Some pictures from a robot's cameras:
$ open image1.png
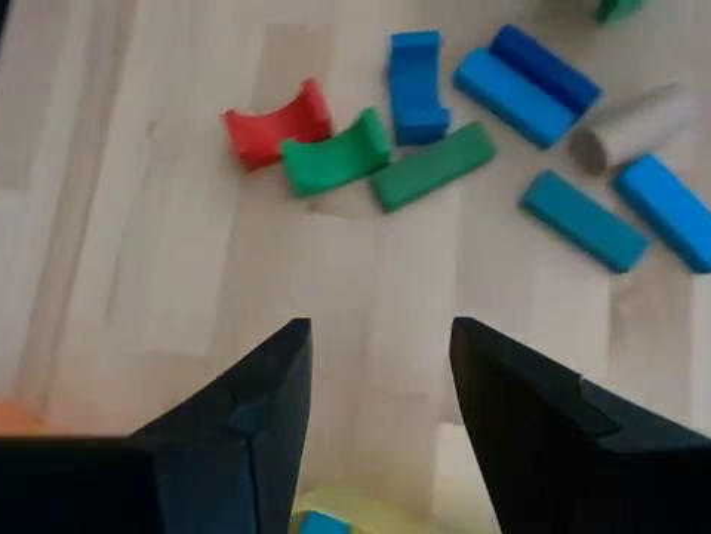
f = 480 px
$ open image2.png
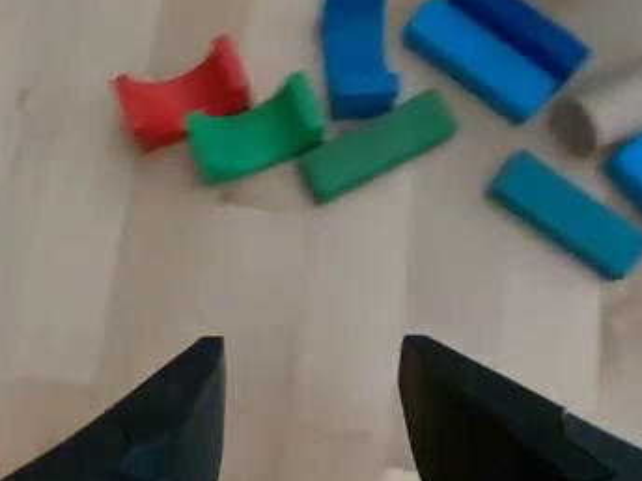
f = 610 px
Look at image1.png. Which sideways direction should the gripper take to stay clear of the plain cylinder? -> left
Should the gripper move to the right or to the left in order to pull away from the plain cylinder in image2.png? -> left
